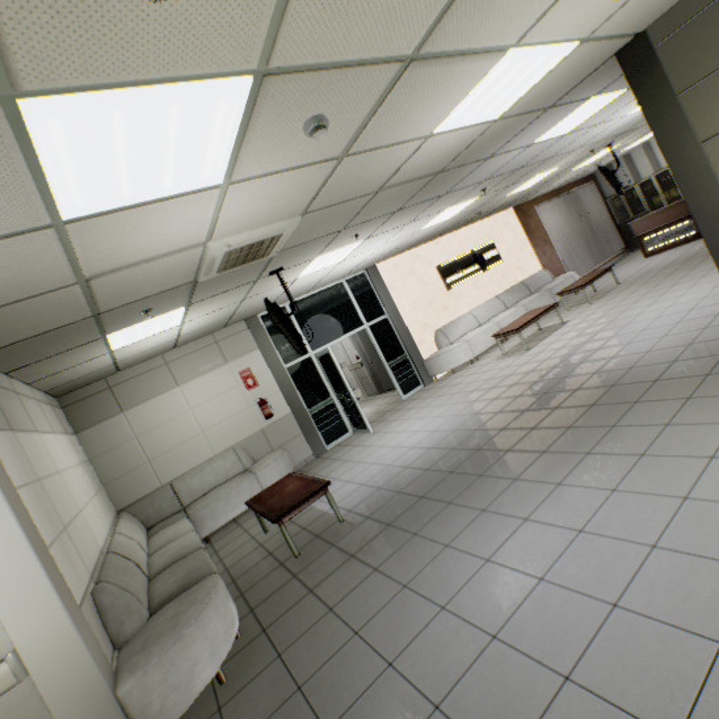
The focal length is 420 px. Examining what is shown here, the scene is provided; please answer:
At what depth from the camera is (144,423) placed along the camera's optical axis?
7.75 meters

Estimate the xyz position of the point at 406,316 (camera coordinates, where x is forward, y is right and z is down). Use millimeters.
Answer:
(10616, 1191, -1115)

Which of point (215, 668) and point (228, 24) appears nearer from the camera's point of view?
point (228, 24)

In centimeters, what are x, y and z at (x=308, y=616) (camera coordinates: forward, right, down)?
(374, -43, 220)

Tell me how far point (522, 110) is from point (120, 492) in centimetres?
826

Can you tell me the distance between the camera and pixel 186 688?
10.4 ft

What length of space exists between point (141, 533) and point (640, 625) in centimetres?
632

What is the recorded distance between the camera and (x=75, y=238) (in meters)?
2.58

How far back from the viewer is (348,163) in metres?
3.46

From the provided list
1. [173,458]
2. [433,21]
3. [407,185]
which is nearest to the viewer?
[433,21]

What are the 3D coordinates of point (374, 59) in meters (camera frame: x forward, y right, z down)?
(2.26, 0.09, -1.68)

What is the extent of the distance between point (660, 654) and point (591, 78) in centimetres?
511

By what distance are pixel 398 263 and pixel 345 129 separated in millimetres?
8056

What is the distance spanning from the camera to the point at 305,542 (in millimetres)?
5232

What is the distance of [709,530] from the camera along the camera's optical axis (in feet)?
8.20

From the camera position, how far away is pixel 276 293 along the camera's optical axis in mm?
7643

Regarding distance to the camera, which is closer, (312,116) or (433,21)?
(433,21)

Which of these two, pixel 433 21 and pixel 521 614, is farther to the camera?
pixel 521 614

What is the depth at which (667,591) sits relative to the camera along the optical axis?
2.29 meters

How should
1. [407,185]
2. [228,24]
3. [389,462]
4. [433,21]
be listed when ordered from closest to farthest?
[228,24], [433,21], [407,185], [389,462]

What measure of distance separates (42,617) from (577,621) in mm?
3299

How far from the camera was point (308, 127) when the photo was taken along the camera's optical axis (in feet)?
8.29

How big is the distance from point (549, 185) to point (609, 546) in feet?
39.9
